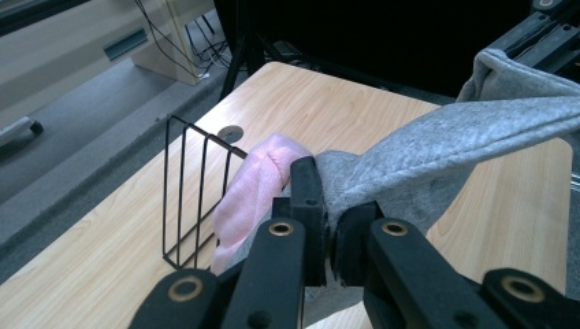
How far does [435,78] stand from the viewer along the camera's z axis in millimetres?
1292

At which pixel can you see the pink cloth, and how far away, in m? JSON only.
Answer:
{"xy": [249, 188], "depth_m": 0.234}

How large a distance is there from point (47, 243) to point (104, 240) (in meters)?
0.97

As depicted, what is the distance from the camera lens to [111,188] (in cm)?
125.7

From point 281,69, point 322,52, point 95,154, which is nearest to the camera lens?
point 281,69

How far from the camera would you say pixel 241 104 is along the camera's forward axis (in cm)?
60.2

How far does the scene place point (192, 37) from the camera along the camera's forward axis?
2.09m

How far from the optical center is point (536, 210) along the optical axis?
390mm

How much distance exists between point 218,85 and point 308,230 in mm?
1743

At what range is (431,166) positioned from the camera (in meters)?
0.08

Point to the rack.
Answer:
(194,196)

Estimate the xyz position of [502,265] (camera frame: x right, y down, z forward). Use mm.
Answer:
(255, 121, 350)

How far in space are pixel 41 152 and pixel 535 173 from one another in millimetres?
1877

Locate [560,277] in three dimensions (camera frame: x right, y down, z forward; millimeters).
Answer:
(306, 128, 332)

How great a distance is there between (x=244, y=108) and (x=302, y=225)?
54.1 centimetres

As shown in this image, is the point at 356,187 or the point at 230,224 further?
the point at 230,224

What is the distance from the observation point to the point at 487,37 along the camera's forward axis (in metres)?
1.06

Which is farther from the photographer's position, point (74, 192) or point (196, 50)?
point (196, 50)

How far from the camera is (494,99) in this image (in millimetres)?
139

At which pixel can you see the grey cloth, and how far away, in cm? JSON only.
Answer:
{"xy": [438, 155], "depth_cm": 8.2}
